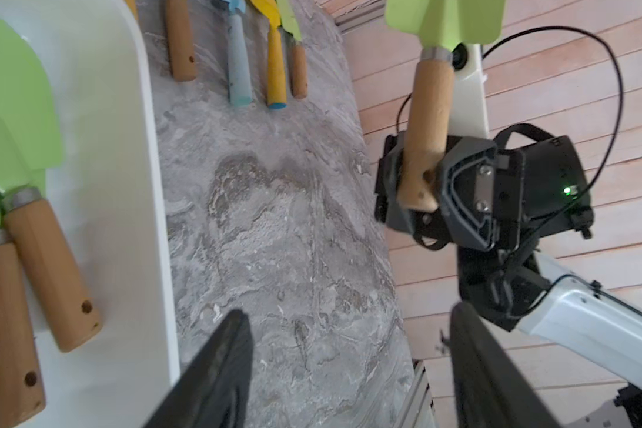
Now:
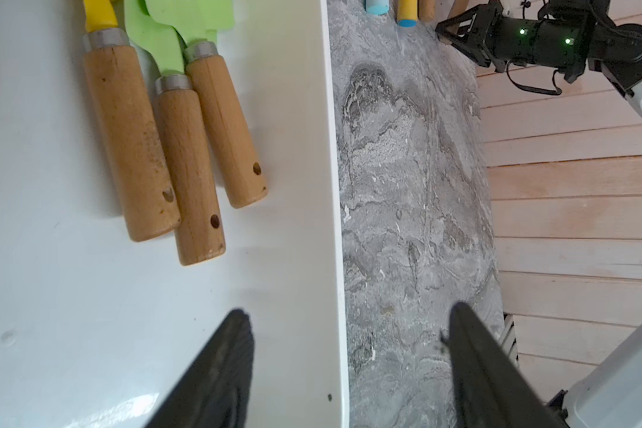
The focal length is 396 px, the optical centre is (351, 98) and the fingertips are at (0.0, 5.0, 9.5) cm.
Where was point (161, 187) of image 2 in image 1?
out of view
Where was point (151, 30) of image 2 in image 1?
out of view
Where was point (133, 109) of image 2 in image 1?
out of view
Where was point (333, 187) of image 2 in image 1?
[167, 310]
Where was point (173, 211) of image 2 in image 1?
out of view
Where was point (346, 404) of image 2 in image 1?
out of view
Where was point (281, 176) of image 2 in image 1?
[116, 307]
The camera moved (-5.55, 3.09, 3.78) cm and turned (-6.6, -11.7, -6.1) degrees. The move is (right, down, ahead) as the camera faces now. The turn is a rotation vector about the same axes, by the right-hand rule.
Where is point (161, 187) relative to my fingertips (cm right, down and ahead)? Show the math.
Same point in image 1: out of view, so can't triangulate
Depth by eye ≈ 17.5 cm
Right of the camera ≈ -8.4 cm
Down from the camera ≈ 3.7 cm
Offset = (right, down, depth) - fingertips = (-8.4, 3.7, 17.5) - (0.0, 5.0, 9.5) = (-8.4, -1.3, 8.0) cm
Is that point where the fingertips would close? no
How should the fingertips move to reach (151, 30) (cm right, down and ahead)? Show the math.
Same point in image 1: out of view, so can't triangulate
Depth by eye ≈ 19.5 cm
Right of the camera ≈ -9.8 cm
Down from the camera ≈ -3.2 cm
Offset = (right, down, depth) - fingertips = (-9.8, -3.2, 19.5) - (0.0, 5.0, 9.5) = (-9.8, -8.2, 10.0) cm
Is that point where the fingertips would close? no
